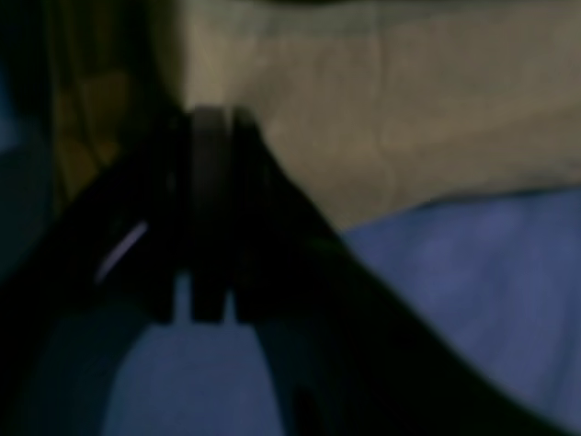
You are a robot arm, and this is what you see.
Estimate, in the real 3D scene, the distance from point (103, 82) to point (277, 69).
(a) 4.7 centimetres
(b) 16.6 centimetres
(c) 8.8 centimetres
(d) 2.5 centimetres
(a)

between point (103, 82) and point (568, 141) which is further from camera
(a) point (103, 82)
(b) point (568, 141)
(b)

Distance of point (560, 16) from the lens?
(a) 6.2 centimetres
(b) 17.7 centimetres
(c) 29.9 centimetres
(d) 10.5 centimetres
(b)

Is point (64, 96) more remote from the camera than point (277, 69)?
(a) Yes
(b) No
(b)

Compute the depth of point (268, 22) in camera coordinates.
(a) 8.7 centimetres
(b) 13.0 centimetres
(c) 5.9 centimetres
(b)

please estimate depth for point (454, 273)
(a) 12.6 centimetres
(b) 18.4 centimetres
(b)

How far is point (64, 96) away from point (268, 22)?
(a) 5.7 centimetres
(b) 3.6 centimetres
(a)

